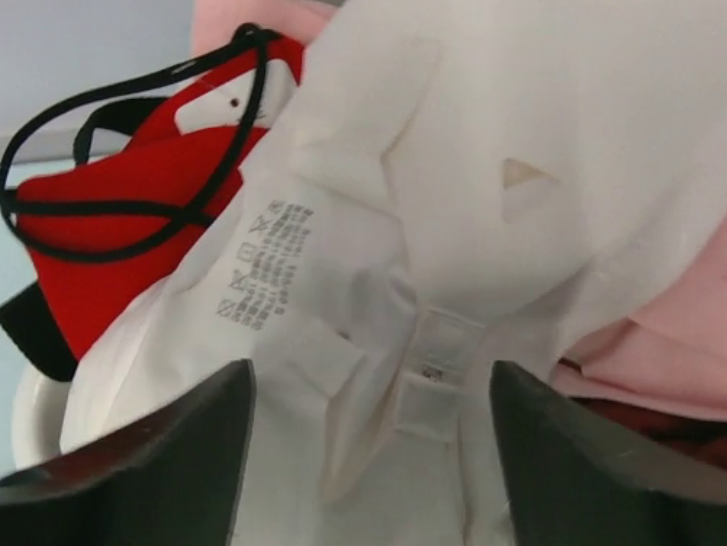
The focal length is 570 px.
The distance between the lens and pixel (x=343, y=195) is 17.1 cm.
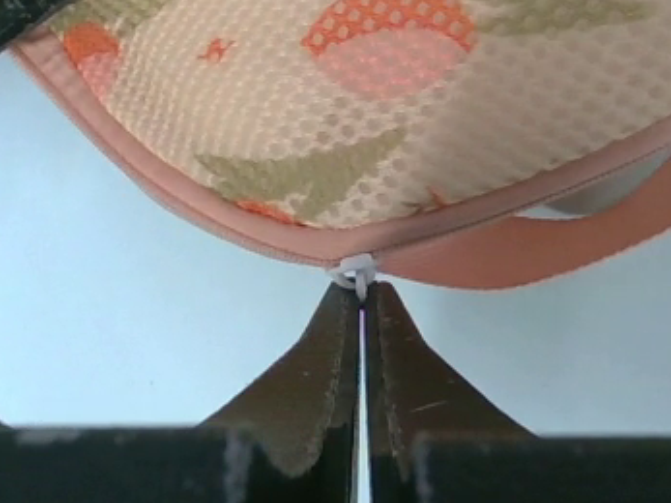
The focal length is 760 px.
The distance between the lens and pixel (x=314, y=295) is 19.6 cm.
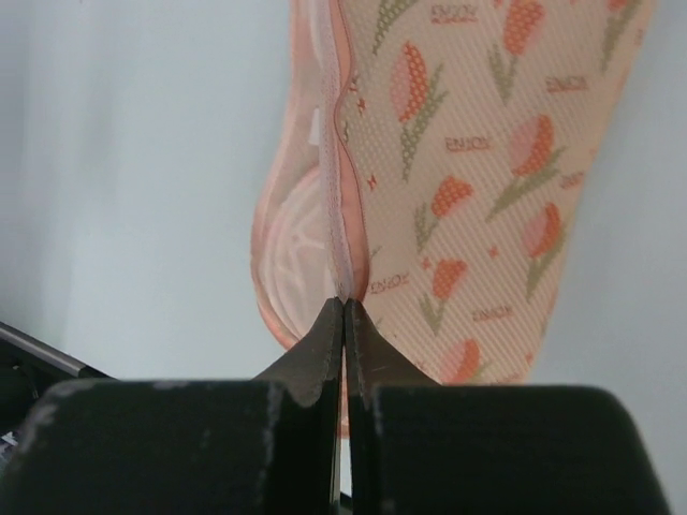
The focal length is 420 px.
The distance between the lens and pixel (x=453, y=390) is 3.3 cm.
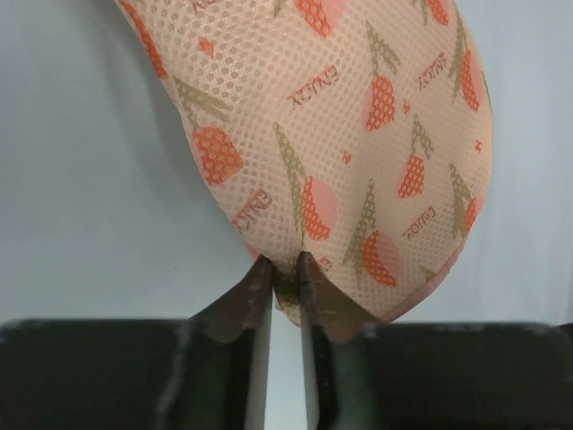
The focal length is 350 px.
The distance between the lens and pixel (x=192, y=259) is 16.7 cm.
